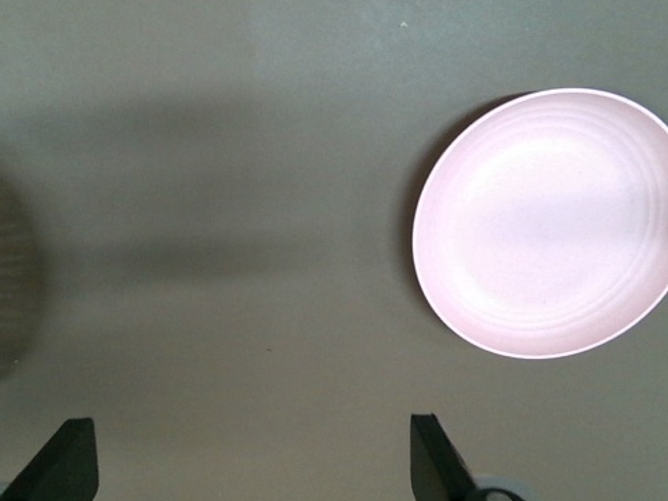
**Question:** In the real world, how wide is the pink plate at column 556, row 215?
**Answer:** 0.201 meters

